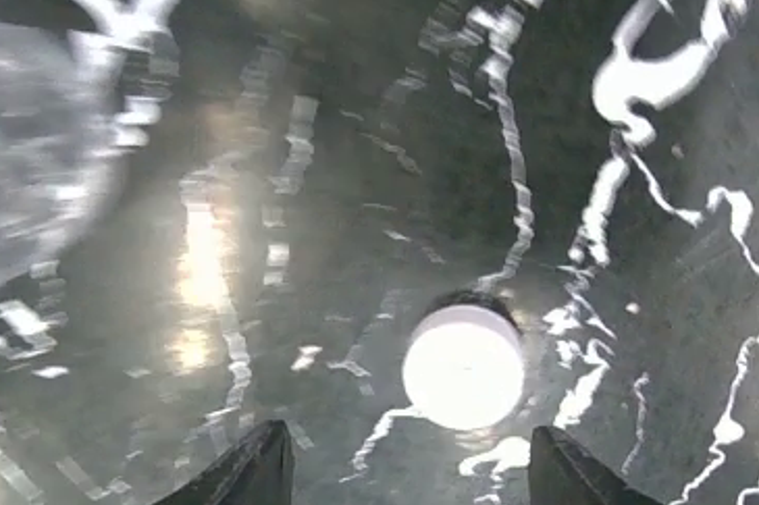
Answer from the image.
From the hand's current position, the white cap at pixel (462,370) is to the right.
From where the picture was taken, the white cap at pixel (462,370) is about 20.8 centimeters away.
